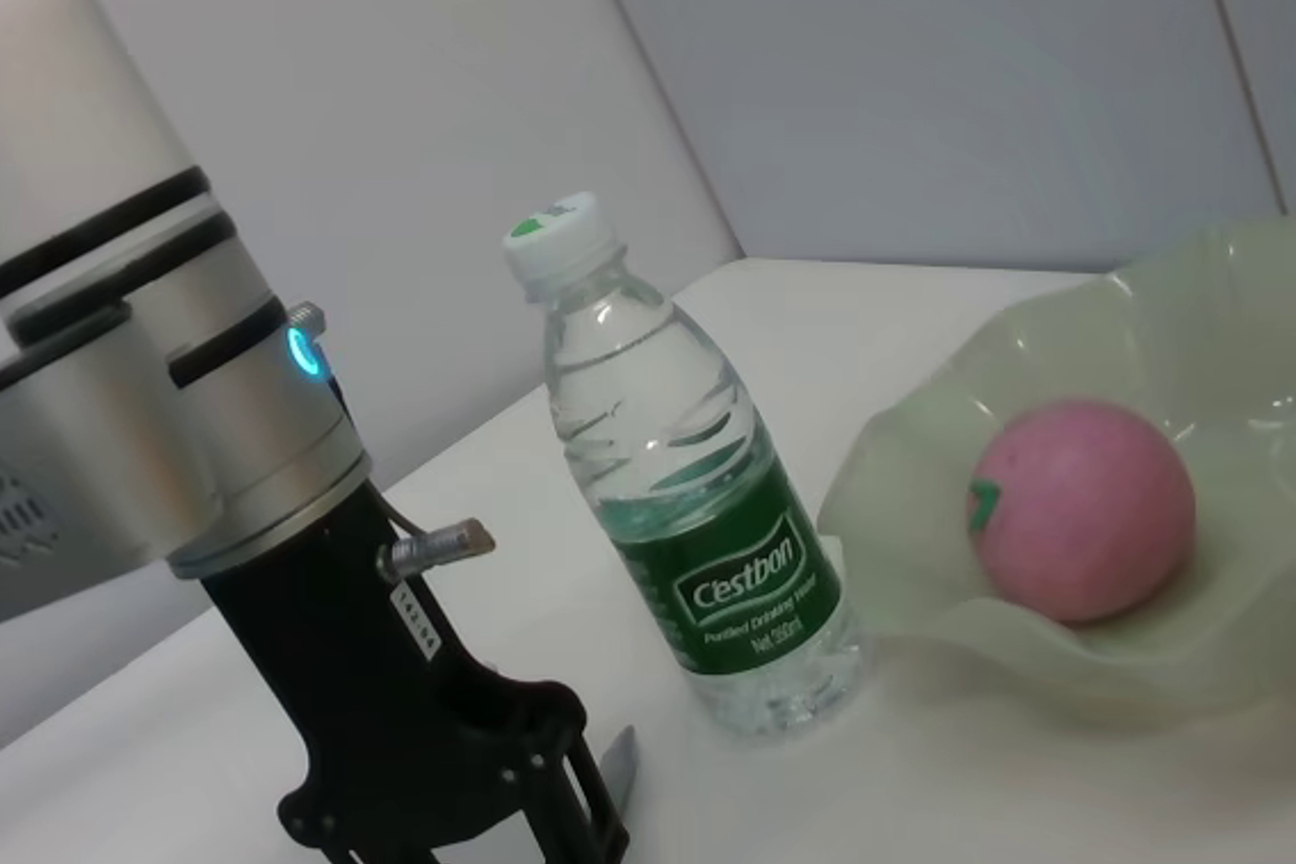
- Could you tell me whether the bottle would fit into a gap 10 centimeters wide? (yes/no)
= Yes
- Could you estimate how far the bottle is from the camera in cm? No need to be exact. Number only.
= 41
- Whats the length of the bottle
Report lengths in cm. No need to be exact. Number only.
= 18
